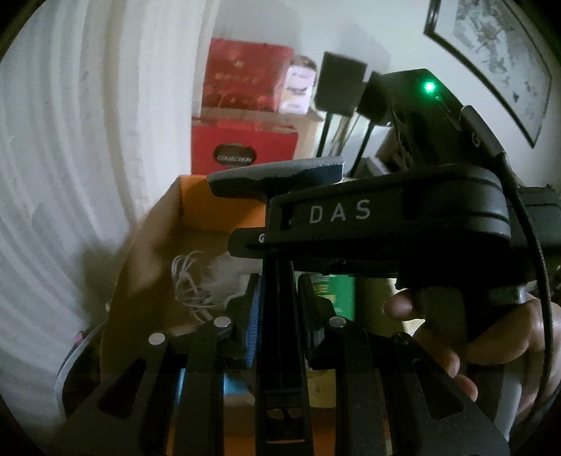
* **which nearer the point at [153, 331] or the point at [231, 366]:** The point at [231, 366].
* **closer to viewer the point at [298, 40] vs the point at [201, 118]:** The point at [201, 118].
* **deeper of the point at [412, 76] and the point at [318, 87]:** The point at [318, 87].
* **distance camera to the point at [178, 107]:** 331 millimetres.
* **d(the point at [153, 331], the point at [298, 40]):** 1057 millimetres.
